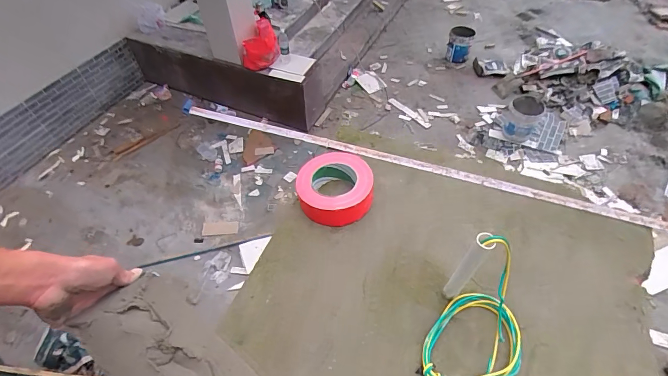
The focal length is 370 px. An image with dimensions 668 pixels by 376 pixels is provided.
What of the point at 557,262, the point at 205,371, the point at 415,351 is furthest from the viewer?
the point at 557,262

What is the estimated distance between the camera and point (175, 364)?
0.452m

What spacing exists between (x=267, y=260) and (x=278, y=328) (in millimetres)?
109

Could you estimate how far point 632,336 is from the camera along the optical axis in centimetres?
50.6

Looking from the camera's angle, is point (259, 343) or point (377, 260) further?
point (377, 260)

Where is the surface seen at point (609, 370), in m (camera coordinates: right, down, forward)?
(0.358, 0.238, 0.479)

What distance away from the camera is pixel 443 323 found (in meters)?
0.510

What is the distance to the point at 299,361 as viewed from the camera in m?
0.491

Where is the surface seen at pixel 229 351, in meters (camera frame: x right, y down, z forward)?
(-0.140, 0.218, 0.492)

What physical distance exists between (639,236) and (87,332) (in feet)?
2.712

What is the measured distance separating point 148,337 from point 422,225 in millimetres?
426

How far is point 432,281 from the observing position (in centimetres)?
55.6

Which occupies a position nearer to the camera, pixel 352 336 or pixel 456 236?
pixel 352 336

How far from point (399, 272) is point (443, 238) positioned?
0.318 ft

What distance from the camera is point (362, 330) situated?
51.1 centimetres

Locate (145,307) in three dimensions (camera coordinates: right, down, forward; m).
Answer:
(-0.250, 0.159, 0.487)

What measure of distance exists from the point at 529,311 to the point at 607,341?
101 mm

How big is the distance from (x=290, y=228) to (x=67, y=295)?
0.310 meters

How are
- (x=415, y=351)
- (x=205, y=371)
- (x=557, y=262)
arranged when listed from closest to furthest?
(x=205, y=371)
(x=415, y=351)
(x=557, y=262)

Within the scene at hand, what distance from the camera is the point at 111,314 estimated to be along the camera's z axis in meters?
0.473

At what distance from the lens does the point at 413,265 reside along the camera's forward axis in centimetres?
57.2

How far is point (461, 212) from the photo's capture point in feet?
2.081

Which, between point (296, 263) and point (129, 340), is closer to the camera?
point (129, 340)
